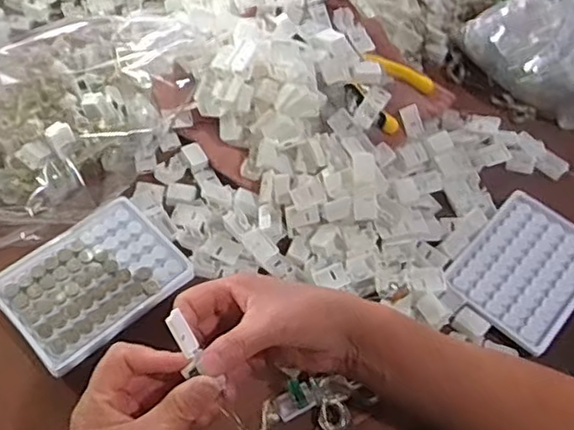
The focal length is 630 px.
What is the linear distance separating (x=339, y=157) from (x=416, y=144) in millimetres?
89

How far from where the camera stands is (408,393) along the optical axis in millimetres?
418

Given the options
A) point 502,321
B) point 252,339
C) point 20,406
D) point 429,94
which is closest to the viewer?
point 252,339

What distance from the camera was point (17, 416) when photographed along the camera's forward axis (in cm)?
43.6

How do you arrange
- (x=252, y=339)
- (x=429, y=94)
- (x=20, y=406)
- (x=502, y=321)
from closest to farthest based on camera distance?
(x=252, y=339), (x=20, y=406), (x=502, y=321), (x=429, y=94)

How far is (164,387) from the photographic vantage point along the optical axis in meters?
0.384

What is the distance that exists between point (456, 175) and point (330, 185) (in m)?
0.141

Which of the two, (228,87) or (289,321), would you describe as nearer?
(289,321)

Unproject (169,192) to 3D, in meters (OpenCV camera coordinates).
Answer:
(-0.104, -0.020, 0.553)

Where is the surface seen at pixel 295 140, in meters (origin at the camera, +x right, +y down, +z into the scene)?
(0.007, -0.062, 0.531)

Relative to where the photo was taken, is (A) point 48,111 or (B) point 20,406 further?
(A) point 48,111

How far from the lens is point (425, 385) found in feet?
1.365

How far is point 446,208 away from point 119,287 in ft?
0.995

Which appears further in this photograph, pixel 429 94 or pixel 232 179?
pixel 429 94

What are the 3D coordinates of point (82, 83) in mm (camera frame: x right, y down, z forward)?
(-187, -121, 572)

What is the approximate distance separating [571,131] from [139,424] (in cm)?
53.4

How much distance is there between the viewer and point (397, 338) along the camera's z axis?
1.360 ft

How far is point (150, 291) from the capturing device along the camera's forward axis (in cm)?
48.1

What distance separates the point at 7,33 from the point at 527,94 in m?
0.543

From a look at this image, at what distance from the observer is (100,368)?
1.158 feet

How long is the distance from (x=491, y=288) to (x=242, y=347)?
0.826ft

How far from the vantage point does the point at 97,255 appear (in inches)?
19.23

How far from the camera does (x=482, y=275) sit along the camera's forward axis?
53.8 cm
